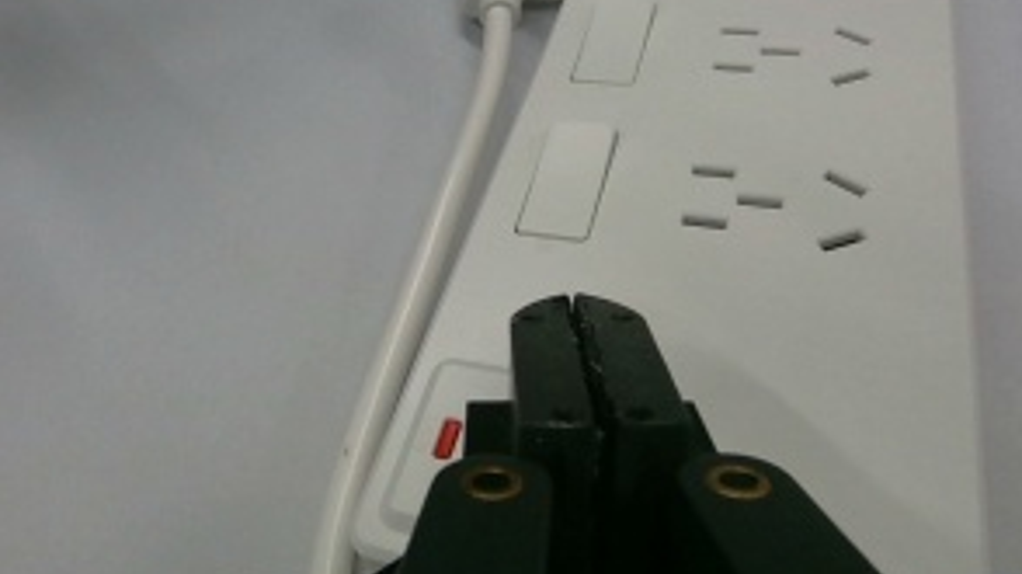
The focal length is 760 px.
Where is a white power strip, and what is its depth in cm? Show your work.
Pixel: (724, 189)
Edges: (464, 250), (964, 250)
Span in the image = 964 - 464 = 500 px
True span ~ 8.5 cm
Depth = focal length * true span / span in the image = 760 * 8.5 / 500 = 12.9 cm
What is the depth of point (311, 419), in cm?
15.0
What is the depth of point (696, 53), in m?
0.162
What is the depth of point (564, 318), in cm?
9.8
